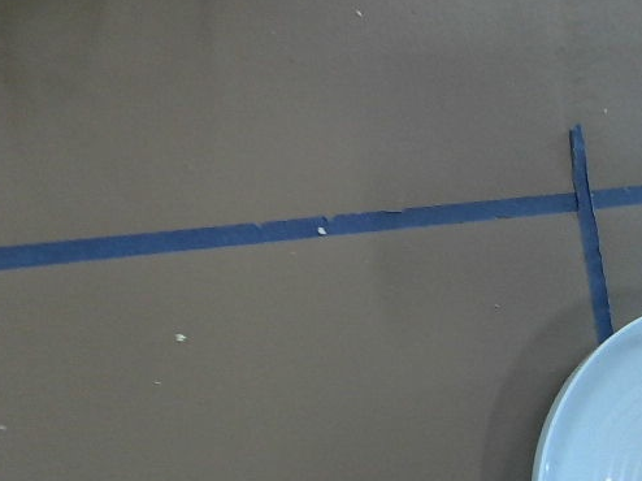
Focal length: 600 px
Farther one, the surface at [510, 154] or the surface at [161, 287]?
surface at [510, 154]
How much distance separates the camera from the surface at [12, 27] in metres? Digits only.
0.270
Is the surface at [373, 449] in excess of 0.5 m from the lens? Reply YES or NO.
NO
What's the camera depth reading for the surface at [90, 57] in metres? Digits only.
0.274
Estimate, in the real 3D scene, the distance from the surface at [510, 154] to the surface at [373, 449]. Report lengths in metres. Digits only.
0.159
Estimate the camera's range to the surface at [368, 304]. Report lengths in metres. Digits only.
0.279
